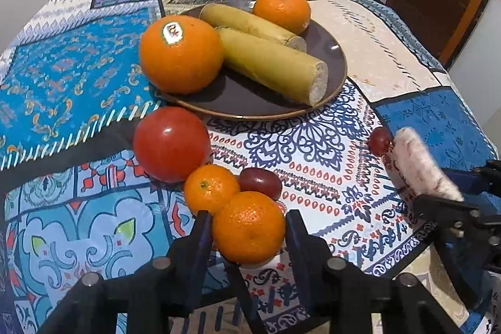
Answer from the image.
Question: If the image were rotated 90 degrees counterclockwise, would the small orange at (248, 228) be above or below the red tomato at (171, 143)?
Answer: Above

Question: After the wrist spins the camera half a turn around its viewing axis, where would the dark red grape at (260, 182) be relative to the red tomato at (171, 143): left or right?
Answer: Left

